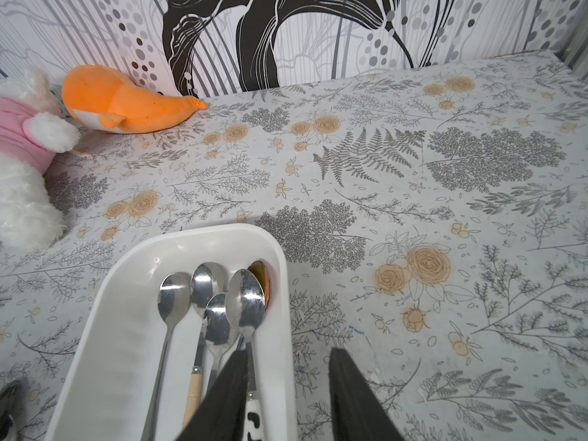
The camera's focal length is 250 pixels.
Measured from the camera, the surface at x=68, y=81 is 39 cm away.
Judging by eye, the surface at x=98, y=153 is 43 cm from the camera.
From where the picture was taken, the surface at x=110, y=331 is about 21 cm away.
In this image, the depth of the surface at x=144, y=352 is roughly 23 cm.
The actual distance between the surface at x=68, y=81 and the surface at x=110, y=331 is close to 40 cm.
